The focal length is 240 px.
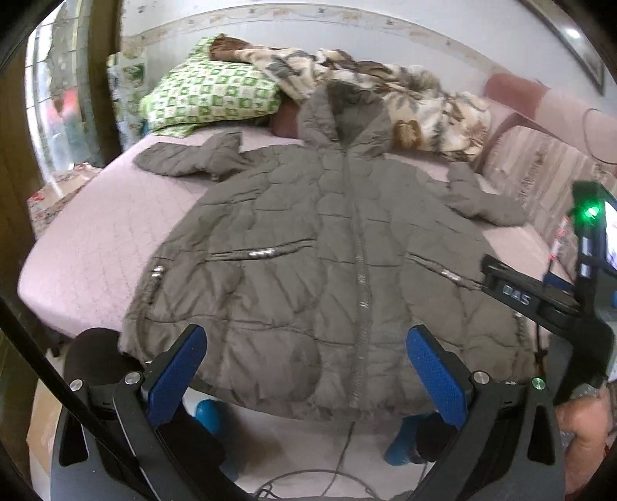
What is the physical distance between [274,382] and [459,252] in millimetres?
315

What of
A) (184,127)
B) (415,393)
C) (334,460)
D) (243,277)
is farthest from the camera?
(184,127)

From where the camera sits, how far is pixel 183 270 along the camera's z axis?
9.78 inches

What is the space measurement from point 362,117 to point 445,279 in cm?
57.0

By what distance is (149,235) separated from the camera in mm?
320

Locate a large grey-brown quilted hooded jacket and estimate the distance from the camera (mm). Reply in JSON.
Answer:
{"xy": [320, 247], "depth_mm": 292}

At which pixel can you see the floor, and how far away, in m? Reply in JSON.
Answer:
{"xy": [309, 443], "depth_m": 0.474}

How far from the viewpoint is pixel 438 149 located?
2.243 ft

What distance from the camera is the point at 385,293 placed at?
256 millimetres

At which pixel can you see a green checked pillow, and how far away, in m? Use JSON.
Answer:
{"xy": [208, 96], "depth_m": 0.584}

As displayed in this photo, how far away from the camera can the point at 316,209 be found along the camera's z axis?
361 millimetres

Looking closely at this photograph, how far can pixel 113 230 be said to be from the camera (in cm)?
32.2

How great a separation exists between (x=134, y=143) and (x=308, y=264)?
111.1 centimetres

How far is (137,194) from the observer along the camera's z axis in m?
0.408

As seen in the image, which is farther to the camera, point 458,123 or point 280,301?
point 458,123

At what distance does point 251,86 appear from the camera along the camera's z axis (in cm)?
57.1

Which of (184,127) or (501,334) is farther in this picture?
(184,127)

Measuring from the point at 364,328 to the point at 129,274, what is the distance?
1.036 ft

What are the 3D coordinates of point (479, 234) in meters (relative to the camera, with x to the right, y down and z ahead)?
(0.317, -0.042, 0.351)

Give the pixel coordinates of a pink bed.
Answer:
[89,247]

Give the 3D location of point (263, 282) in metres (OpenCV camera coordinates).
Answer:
(-0.047, 0.027, 0.253)
